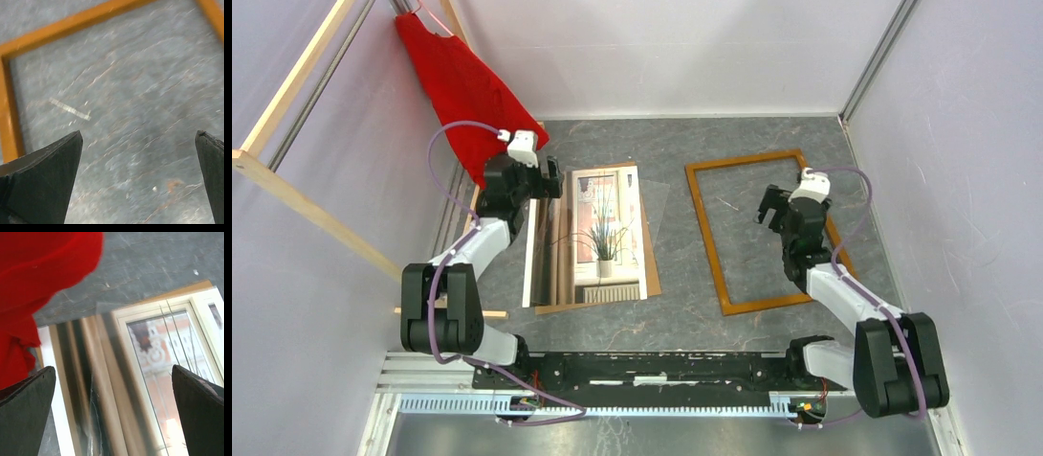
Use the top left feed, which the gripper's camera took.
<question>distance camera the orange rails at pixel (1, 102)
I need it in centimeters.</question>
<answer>Somewhere near 29.9 cm.</answer>
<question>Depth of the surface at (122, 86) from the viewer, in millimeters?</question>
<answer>Close to 278 mm.</answer>
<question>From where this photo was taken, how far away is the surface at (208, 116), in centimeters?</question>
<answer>Close to 23.7 cm.</answer>
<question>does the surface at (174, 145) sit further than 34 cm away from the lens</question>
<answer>No</answer>
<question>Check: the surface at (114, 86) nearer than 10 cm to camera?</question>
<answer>No</answer>
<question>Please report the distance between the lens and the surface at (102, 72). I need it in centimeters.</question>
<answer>The camera is 29.3 cm from the surface at (102, 72).</answer>
